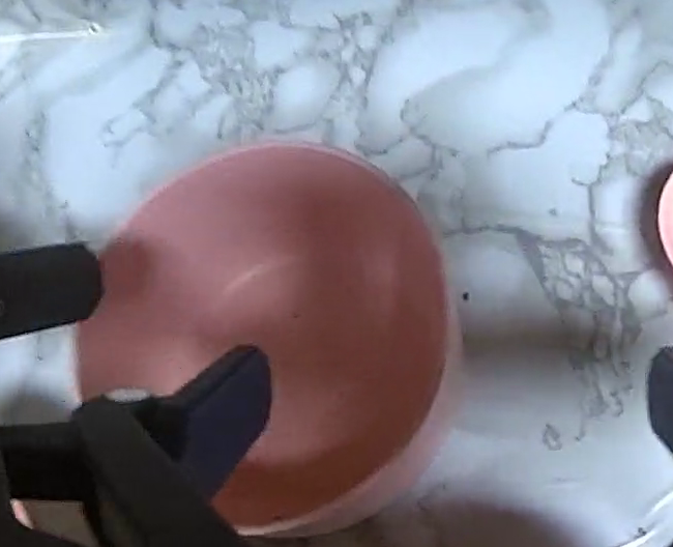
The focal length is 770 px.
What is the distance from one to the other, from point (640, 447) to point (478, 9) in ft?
0.611

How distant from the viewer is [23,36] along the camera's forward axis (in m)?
0.385

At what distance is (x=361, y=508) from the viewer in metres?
0.191

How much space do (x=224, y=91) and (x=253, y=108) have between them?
0.019 meters

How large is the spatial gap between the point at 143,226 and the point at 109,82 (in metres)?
0.146

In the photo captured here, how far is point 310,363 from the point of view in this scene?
248mm

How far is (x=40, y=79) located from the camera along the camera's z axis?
1.196 ft

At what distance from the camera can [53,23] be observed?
1.218 ft

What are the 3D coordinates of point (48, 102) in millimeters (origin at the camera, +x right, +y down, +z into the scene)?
(-144, -79, 355)

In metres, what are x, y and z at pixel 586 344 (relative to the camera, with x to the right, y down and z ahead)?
(0.078, 0.023, 0.233)

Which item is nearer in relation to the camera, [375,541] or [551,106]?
[375,541]

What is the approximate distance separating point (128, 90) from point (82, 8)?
0.193 feet

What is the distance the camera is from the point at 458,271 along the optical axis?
257 mm

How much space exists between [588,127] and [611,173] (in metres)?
0.021

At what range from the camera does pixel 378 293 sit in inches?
9.27

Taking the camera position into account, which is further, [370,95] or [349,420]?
[370,95]

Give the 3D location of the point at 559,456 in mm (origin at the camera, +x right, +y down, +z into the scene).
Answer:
(65, 56, 221)

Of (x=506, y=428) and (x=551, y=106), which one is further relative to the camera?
(x=551, y=106)

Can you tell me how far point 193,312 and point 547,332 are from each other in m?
0.114

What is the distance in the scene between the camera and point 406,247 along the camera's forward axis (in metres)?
0.213

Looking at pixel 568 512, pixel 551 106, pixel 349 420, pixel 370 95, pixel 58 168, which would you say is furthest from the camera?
pixel 58 168

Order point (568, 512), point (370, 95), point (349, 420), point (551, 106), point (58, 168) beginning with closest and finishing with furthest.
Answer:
point (568, 512) < point (349, 420) < point (551, 106) < point (370, 95) < point (58, 168)

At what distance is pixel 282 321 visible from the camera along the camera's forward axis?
0.838ft
